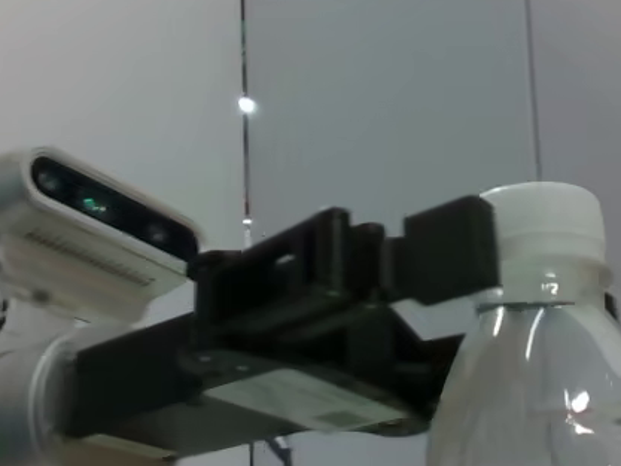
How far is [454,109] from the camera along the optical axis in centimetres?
71.6

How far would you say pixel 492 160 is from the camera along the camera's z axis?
681 millimetres

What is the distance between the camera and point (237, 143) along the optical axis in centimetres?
97.2

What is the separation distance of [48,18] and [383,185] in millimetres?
360

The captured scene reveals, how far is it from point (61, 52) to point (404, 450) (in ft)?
1.601

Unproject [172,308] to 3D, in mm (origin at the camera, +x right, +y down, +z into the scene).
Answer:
(-136, 75, 895)

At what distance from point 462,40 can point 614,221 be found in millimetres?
208

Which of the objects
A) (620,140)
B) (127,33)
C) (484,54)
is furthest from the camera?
(127,33)

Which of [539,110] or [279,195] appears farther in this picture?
[279,195]

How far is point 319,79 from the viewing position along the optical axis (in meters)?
0.871

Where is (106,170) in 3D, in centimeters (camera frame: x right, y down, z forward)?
(-19.7, -6.0, 88.2)

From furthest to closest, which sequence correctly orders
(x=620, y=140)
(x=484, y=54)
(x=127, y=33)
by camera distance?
(x=127, y=33) → (x=484, y=54) → (x=620, y=140)

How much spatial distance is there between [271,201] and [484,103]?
0.301 meters

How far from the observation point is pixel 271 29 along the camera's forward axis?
0.946 m

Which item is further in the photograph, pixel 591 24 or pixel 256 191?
pixel 256 191

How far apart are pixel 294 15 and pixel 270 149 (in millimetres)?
137

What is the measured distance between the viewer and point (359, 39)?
825mm

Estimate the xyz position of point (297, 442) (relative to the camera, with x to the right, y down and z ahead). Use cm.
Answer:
(-1.3, 20.3, 87.3)

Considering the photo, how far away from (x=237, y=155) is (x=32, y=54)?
228 millimetres

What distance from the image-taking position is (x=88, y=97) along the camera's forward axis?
0.882 meters

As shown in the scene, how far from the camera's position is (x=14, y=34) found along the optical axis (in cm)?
84.9

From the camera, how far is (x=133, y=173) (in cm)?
89.9

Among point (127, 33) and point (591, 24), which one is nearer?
point (591, 24)
